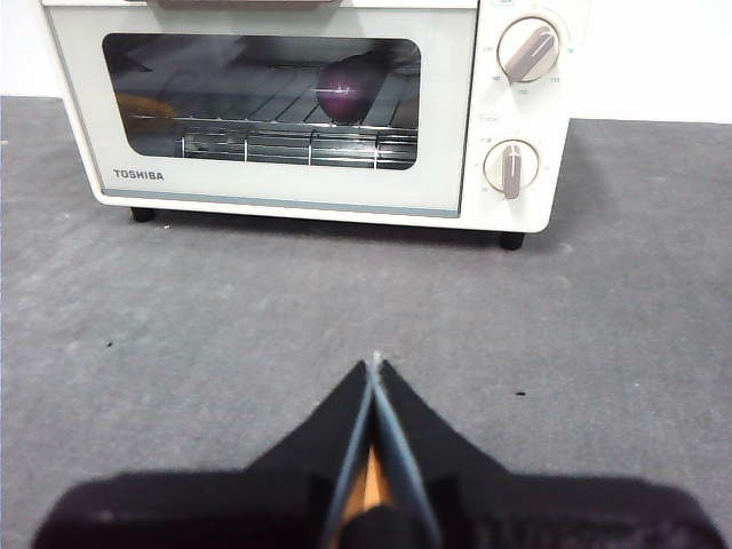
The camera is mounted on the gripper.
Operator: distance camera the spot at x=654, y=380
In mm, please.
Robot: 294mm
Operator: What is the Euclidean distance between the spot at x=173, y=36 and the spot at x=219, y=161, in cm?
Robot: 8.9cm
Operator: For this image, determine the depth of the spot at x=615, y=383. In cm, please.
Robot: 29.2cm
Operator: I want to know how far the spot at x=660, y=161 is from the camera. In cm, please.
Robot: 56.7cm
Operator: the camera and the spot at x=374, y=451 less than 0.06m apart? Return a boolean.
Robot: false
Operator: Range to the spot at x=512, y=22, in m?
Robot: 0.308m
